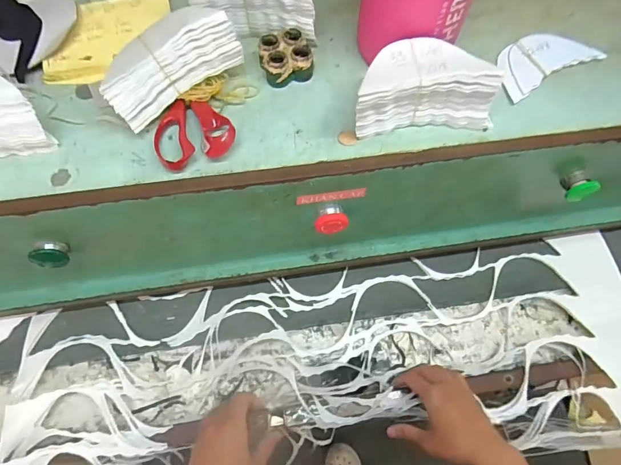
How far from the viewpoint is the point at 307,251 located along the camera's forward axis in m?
0.585

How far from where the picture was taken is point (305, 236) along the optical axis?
1.843 feet

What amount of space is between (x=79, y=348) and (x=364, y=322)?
0.429 metres

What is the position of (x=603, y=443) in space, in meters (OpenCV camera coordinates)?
(0.442, 0.319, 0.602)

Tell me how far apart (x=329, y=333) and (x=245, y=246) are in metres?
0.189

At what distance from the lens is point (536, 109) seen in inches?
18.03

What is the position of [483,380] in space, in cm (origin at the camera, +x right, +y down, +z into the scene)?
(25.9, 22.3, 59.8)

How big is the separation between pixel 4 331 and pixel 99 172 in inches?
13.94

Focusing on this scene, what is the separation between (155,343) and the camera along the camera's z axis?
22.91 inches

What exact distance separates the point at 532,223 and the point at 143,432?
64.8 cm

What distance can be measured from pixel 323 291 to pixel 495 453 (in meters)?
0.305

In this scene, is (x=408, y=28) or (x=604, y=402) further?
(x=604, y=402)

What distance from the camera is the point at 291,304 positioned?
61.9 cm

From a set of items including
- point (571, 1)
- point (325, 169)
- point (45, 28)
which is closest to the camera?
point (325, 169)

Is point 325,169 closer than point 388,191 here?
Yes

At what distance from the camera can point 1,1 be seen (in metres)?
0.449

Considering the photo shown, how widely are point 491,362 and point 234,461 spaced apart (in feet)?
1.290

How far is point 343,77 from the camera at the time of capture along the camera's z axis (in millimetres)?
479

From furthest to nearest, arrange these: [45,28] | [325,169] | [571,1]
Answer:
[571,1]
[45,28]
[325,169]

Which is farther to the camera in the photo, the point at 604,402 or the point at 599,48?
the point at 604,402

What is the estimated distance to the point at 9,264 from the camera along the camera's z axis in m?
0.478

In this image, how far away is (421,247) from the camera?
1.994ft

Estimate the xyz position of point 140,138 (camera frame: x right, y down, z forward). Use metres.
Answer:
(-0.183, -0.102, 0.429)
